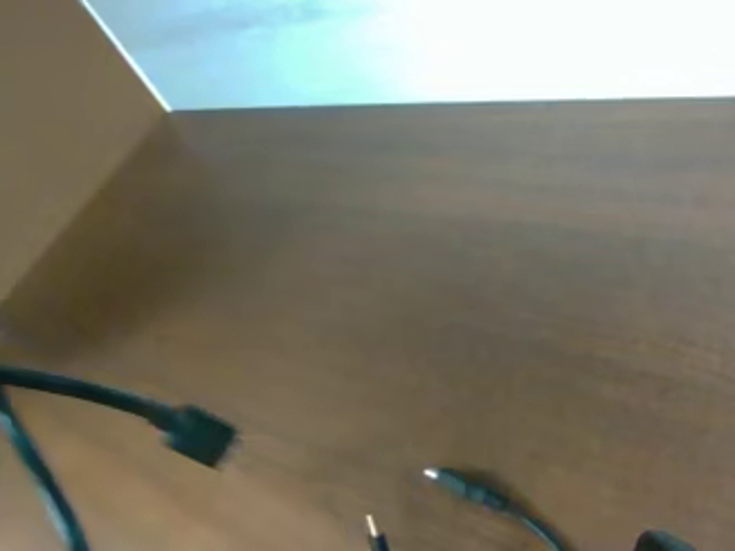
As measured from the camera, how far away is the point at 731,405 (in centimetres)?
42.9

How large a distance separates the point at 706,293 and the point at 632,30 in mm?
230

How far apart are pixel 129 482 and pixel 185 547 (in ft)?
0.334

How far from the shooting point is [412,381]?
540 mm

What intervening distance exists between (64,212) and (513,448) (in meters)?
0.766

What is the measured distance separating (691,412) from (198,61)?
749 millimetres

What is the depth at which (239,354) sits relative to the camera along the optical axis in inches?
25.54

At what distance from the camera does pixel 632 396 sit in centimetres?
45.8

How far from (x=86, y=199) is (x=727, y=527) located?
89.2cm

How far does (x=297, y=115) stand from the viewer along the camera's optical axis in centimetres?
90.0

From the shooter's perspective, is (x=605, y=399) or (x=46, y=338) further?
(x=46, y=338)

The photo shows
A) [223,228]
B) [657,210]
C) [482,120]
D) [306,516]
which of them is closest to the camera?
[306,516]

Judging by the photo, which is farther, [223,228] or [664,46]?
[223,228]

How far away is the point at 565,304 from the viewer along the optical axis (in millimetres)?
527

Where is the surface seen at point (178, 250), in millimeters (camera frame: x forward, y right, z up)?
(815, -215, 28)

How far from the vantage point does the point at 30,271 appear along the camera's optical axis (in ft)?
3.147

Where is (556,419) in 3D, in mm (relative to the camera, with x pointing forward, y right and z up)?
(470, 118, -91)

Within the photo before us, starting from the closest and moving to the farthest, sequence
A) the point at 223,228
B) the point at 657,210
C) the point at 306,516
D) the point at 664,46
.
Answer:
the point at 306,516 < the point at 657,210 < the point at 664,46 < the point at 223,228

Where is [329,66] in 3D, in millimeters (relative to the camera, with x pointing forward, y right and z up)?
(821, -44, 232)

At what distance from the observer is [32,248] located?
3.174 feet

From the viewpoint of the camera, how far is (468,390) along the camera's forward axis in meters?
0.515

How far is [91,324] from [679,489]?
0.622 m

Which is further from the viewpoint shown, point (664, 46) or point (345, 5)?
point (345, 5)
